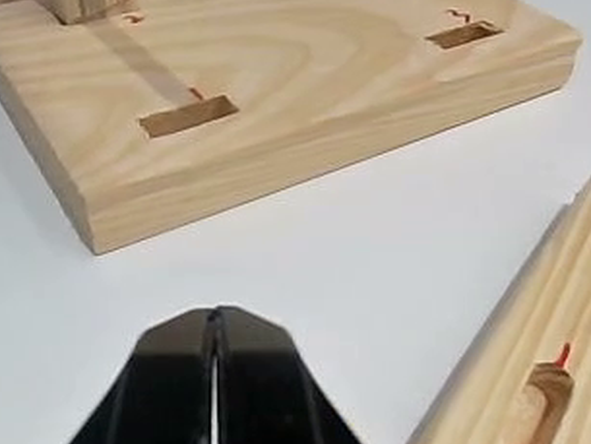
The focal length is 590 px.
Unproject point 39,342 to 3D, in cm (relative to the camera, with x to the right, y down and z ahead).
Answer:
(-7.6, 3.6, 16.5)

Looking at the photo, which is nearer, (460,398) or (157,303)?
(460,398)

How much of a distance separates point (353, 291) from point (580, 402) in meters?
0.070

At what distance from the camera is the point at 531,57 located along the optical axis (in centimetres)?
27.2

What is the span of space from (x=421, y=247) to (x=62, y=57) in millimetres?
155

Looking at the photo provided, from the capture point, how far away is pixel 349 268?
20.3 cm

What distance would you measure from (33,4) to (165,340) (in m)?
0.230

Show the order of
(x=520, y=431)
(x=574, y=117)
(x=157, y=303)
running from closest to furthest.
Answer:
(x=520, y=431) < (x=157, y=303) < (x=574, y=117)

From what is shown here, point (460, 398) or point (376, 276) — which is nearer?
point (460, 398)

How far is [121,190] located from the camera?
0.184m

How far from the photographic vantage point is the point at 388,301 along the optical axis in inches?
7.67

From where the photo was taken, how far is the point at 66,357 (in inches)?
6.41

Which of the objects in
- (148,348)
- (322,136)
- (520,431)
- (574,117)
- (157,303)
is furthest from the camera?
(574,117)

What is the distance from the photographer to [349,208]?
0.735 ft

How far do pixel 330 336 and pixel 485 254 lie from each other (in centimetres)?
6.9

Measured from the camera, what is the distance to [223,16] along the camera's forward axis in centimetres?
26.6

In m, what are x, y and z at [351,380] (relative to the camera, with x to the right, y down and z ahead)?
(0.016, 0.047, 0.171)

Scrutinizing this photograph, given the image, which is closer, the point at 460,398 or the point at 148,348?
the point at 148,348

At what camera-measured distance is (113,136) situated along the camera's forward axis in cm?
19.9

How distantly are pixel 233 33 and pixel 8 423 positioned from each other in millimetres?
180

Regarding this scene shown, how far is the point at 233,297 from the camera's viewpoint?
0.615ft

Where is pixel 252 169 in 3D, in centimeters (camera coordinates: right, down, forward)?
(-1.5, -1.8, 21.1)

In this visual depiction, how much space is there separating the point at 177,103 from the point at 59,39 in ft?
0.218
